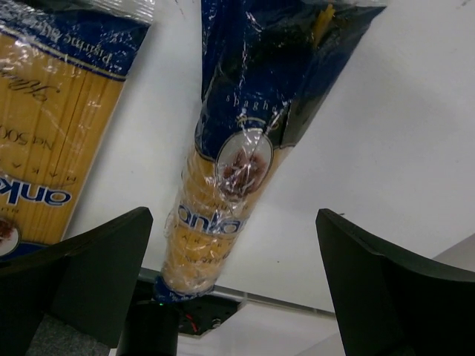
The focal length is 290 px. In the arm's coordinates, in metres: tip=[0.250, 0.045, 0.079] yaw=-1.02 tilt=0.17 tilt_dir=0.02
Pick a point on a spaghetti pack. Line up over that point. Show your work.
Spaghetti pack: pixel (68, 52)
Spot straight below the gripper: (229, 166)
Gap right in the image ~ -0.075 m
Gap up in the image ~ 0.066 m
Image right, in the arm's axes = (cos(yaw), sin(yaw)) = (cos(-1.02), sin(-1.02)) = (0.523, -0.852)
Image up, in the arm's axes = (-sin(yaw), cos(yaw)) = (0.852, 0.523)
Move = gap right * image right + gap up * image up = -0.075 * (0.523, -0.852) + 0.066 * (0.852, 0.523) = (0.017, 0.098) m
Target = tip + move = (0.250, 0.045) + (0.017, 0.098) = (0.267, 0.143) m
Length of the move = sqrt(0.017**2 + 0.098**2) = 0.099 m
Lined up before moving (within 0.02 m)? 0.099 >= 0.02, so no
